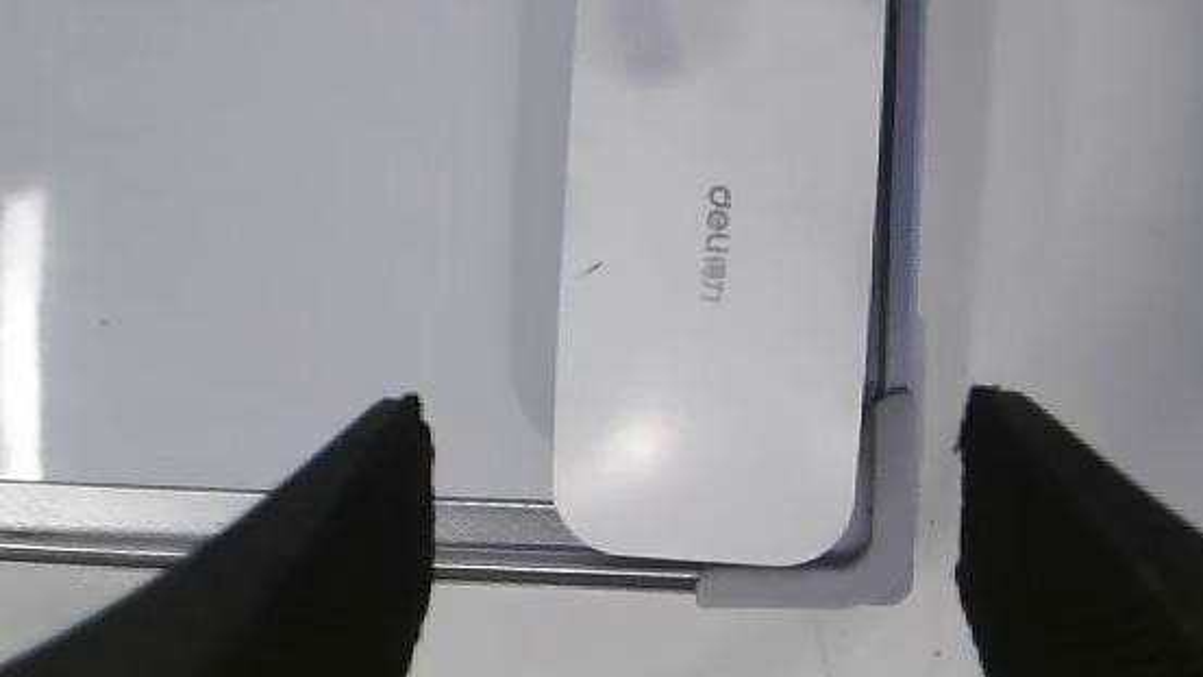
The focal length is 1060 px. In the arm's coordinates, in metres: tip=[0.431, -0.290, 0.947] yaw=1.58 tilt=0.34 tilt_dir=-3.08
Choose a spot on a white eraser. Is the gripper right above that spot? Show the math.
White eraser: pixel (716, 236)
Going straight down, the gripper lands at: (690, 327)
Error right in the image ≈ 0.005 m
Error up in the image ≈ 0.018 m
Image right, in the arm's axes = (cos(yaw), sin(yaw)) = (cos(1.58), sin(1.58)) = (-0.009, 1.000)
Image up, in the arm's axes = (-sin(yaw), cos(yaw)) = (-1.000, -0.009)
Move = error right × image right + error up × image up = 0.005 × (-0.009, 1.000) + 0.018 × (-1.000, -0.009) = (-0.018, 0.005) m
Target = tip + move = (0.431, -0.290) + (-0.018, 0.005) = (0.413, -0.285) m
Length of the move = √((-0.018)² + 0.005²) = 0.019 m
Lined up (within 0.02 m)? 0.019 < 0.02, so yes
